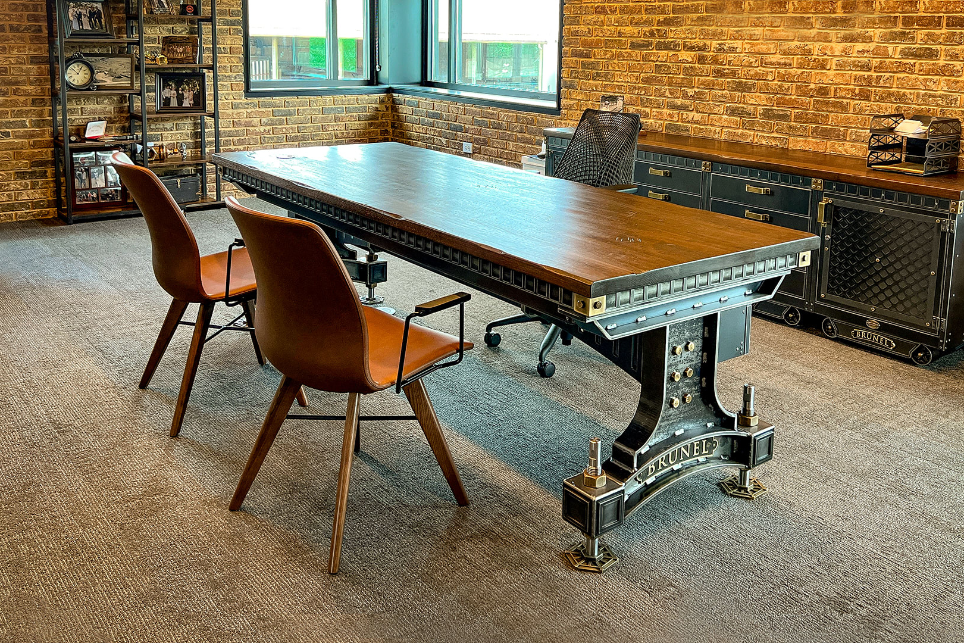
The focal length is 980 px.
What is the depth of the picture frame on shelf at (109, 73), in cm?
659.0
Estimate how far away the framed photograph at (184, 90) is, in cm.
697.5
